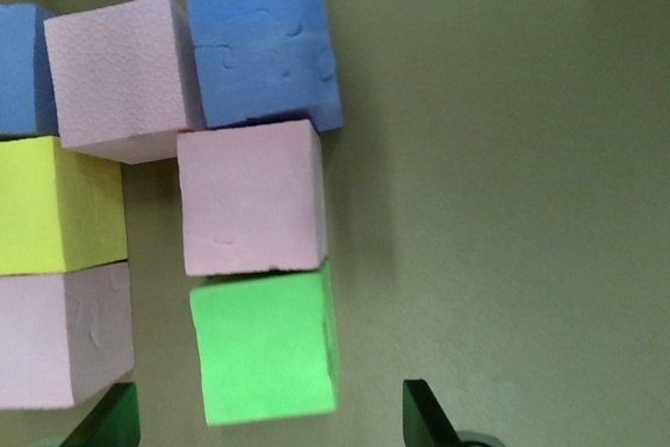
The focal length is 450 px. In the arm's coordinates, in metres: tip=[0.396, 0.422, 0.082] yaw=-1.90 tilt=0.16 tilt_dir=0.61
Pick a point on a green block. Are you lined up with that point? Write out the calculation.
Green block: pixel (266, 330)
Spot straight below the gripper: (284, 361)
Offset right in the image ≈ -0.008 m
Offset up in the image ≈ 0.014 m
Image right, in the arm's axes = (cos(yaw), sin(yaw)) = (cos(-1.90), sin(-1.90)) = (-0.323, -0.946)
Image up, in the arm's axes = (-sin(yaw), cos(yaw)) = (0.946, -0.323)
Move = offset right × image right + offset up × image up = -0.008 × (-0.323, -0.946) + 0.014 × (0.946, -0.323) = (0.016, 0.003) m
Target = tip + move = (0.396, 0.422) + (0.016, 0.003) = (0.412, 0.425) m
Distance to move = √(0.016² + 0.003²) = 0.016 m
Lined up (within 0.02 m)? 0.016 < 0.02, so yes
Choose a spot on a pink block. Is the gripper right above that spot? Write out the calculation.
Pink block: pixel (250, 181)
Spot straight below the gripper: (284, 361)
Offset right in the image ≈ -0.014 m
Offset up in the image ≈ 0.078 m
Image right, in the arm's axes = (cos(yaw), sin(yaw)) = (cos(-1.90), sin(-1.90)) = (-0.323, -0.946)
Image up, in the arm's axes = (-sin(yaw), cos(yaw)) = (0.946, -0.323)
Move = offset right × image right + offset up × image up = -0.014 × (-0.323, -0.946) + 0.078 × (0.946, -0.323) = (0.078, -0.012) m
Target = tip + move = (0.396, 0.422) + (0.078, -0.012) = (0.474, 0.410) m
Distance to move = √(0.078² + (-0.012)²) = 0.079 m
Lined up (within 0.02 m)? 0.079 ≥ 0.02, so no
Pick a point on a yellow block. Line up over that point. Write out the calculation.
Yellow block: pixel (34, 206)
Spot straight below the gripper: (284, 361)
Offset right in the image ≈ -0.117 m
Offset up in the image ≈ 0.069 m
Image right, in the arm's axes = (cos(yaw), sin(yaw)) = (cos(-1.90), sin(-1.90)) = (-0.323, -0.946)
Image up, in the arm's axes = (-sin(yaw), cos(yaw)) = (0.946, -0.323)
Move = offset right × image right + offset up × image up = -0.117 × (-0.323, -0.946) + 0.069 × (0.946, -0.323) = (0.103, 0.088) m
Target = tip + move = (0.396, 0.422) + (0.103, 0.088) = (0.499, 0.510) m
Distance to move = √(0.103² + 0.088²) = 0.135 m
Lined up before moving (within 0.02 m)? 0.135 ≥ 0.02, so no
